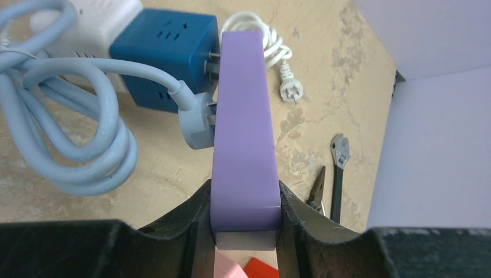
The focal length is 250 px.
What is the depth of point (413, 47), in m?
0.56
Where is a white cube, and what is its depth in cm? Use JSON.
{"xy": [116, 11], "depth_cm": 17.4}
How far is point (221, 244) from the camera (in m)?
0.12
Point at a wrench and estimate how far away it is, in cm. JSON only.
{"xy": [337, 168], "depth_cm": 45.4}
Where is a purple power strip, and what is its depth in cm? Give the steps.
Pixel: (243, 127)
Endpoints: (215, 132), (272, 130)
Span in pixels = sqrt((272 - 215)**2 + (132 - 130)**2) = 57 px
Real span ~ 2.9 cm
Distance from the camera = focal length * real span / span in pixels = 250 * 2.9 / 57 = 12.7 cm
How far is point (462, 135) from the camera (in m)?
0.52
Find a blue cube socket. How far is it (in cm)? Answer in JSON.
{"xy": [168, 49], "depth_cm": 15.9}
